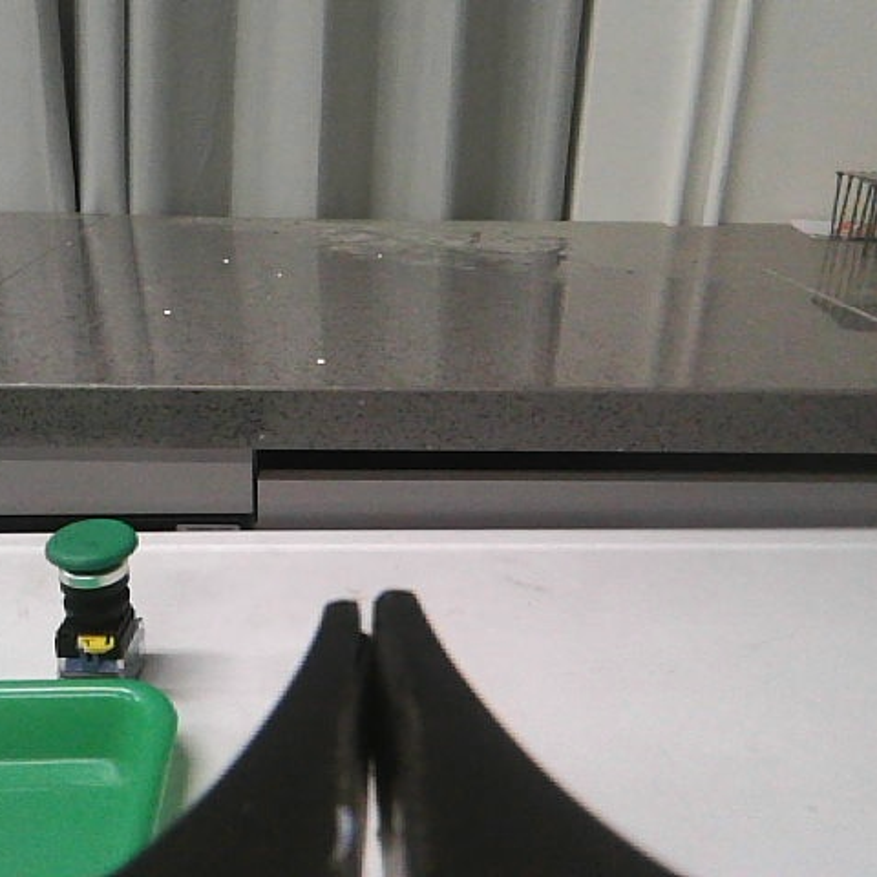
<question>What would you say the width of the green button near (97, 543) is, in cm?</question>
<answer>Around 3.7 cm</answer>
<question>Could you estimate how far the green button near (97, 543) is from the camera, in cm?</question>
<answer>Around 39.3 cm</answer>
